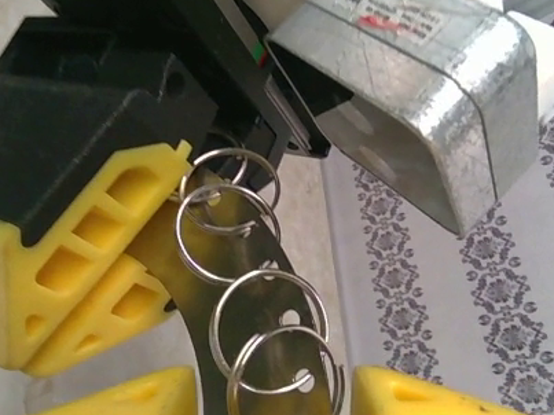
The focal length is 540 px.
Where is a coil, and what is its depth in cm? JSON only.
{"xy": [194, 199], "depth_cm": 12.1}
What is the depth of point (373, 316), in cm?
76.2
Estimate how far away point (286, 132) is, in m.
0.148
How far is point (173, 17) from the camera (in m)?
0.110
